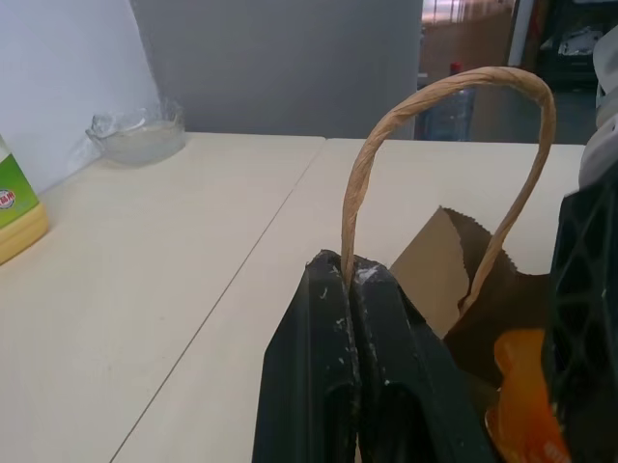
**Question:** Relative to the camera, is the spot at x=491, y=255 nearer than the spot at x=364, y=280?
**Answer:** No

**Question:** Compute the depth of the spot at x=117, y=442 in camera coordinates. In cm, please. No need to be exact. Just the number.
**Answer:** 26

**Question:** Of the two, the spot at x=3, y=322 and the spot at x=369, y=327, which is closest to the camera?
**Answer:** spot at x=369, y=327

